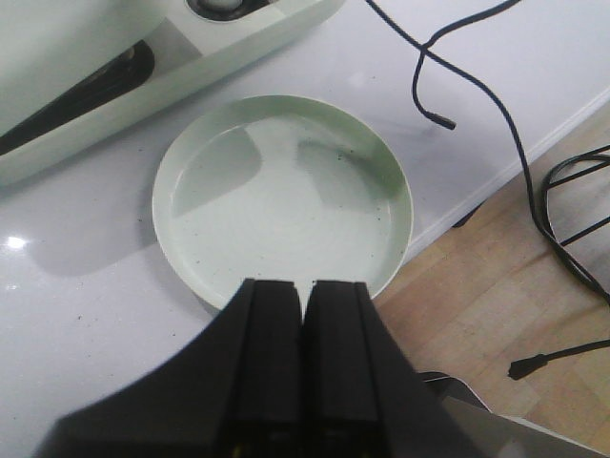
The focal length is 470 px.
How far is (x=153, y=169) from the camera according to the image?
35.4 cm

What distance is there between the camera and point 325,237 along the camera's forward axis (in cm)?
34.1

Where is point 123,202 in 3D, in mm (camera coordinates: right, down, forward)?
(-131, -4, 338)

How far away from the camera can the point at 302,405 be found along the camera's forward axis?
0.236ft

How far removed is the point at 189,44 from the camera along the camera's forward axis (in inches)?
13.33

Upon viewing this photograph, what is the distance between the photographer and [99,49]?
0.889ft

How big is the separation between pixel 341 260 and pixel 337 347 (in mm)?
252

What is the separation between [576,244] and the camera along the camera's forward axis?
128.2 cm

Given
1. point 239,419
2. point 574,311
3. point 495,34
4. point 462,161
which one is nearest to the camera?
point 239,419

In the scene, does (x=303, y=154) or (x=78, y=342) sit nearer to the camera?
(x=78, y=342)

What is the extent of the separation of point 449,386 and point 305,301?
2.761 feet

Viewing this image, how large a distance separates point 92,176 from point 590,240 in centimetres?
133.6

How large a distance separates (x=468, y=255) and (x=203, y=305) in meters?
1.05

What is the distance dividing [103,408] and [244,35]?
1.061 ft

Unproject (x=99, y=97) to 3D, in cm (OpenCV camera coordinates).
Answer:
(-13.4, -7.2, 30.7)

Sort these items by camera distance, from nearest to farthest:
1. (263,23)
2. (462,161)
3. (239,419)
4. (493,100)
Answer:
1. (239,419)
2. (263,23)
3. (462,161)
4. (493,100)

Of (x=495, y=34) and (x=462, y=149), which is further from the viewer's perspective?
(x=495, y=34)

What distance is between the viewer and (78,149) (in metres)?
0.32

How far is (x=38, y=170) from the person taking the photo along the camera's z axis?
312 millimetres

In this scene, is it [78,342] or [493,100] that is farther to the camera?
[493,100]

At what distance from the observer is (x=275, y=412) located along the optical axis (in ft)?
0.23

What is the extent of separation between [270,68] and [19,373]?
0.29 m

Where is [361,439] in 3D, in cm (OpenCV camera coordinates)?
(0.8, 3.3, 6.7)
